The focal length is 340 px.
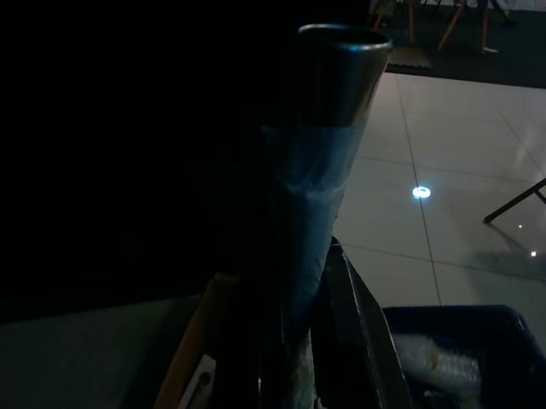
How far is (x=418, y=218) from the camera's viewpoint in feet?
3.886

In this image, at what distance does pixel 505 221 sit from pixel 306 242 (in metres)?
1.366

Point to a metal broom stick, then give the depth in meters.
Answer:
[321, 169], 0.062 meters

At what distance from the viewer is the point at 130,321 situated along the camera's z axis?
2.823 ft

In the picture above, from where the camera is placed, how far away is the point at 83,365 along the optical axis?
787mm

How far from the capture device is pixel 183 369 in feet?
2.189

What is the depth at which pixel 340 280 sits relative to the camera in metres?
0.075

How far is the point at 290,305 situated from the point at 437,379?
0.625 metres

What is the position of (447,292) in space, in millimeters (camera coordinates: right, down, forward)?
(481, 241, 952)

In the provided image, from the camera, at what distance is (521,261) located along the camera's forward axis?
3.443 ft

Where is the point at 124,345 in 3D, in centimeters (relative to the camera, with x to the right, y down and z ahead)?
(-35.8, 33.5, 81.9)

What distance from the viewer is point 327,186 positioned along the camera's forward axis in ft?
0.206

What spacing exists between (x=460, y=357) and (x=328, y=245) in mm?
643

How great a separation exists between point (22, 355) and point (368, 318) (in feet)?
3.304

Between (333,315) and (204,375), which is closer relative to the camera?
(333,315)

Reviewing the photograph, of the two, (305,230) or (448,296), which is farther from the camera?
(448,296)

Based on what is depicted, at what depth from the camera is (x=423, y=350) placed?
593 millimetres

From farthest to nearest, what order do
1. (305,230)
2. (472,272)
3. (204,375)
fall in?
(472,272)
(204,375)
(305,230)
